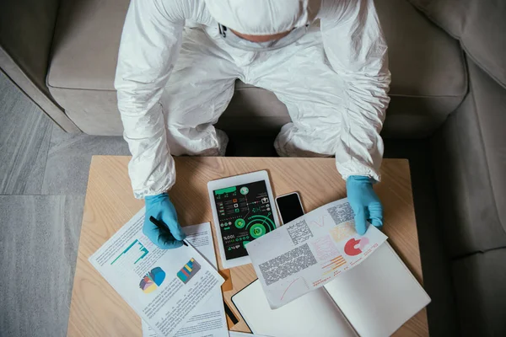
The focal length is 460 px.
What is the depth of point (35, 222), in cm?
152.4
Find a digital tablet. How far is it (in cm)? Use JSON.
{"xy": [241, 214], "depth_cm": 112.5}
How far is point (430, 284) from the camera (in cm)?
146.7
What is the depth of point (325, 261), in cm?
105.1
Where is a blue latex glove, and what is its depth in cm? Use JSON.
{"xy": [363, 203], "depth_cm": 109.4}
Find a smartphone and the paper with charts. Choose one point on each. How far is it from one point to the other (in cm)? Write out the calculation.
Smartphone: pixel (289, 207), depth: about 112.8 cm
Paper with charts: pixel (310, 251), depth: about 106.2 cm
Gap in the image plane: about 10.5 cm
Depth gap = 112.8 - 106.2 = 6.6 cm
Distance = sqrt(gap in the image plane^2 + depth gap^2) = sqrt(10.5^2 + 6.6^2) = 12.4 cm
